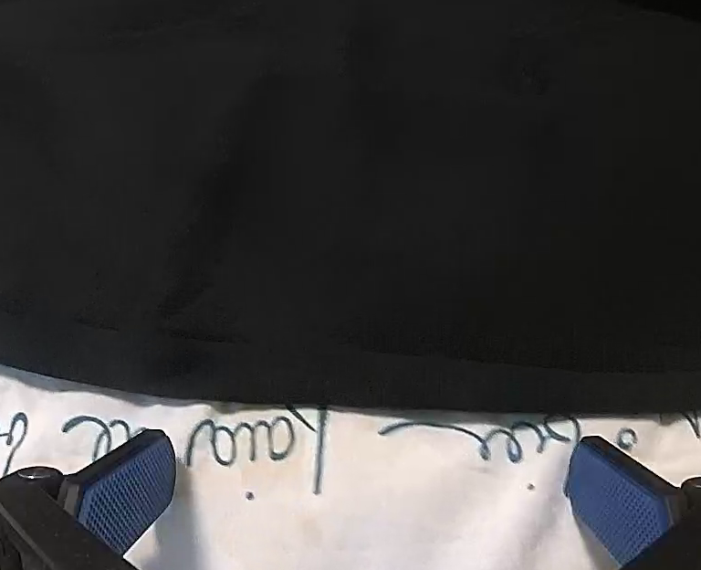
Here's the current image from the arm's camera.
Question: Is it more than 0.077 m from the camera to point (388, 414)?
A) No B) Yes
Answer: B) Yes

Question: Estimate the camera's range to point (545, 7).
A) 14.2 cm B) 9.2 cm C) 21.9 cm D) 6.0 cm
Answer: C) 21.9 cm

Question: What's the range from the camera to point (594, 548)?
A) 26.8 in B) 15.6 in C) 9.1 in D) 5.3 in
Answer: D) 5.3 in

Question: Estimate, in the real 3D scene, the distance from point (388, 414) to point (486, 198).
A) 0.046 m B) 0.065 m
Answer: B) 0.065 m

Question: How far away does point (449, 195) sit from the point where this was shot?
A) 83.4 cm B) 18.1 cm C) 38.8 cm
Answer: B) 18.1 cm

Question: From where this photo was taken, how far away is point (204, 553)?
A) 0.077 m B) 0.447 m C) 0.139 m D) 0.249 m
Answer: C) 0.139 m

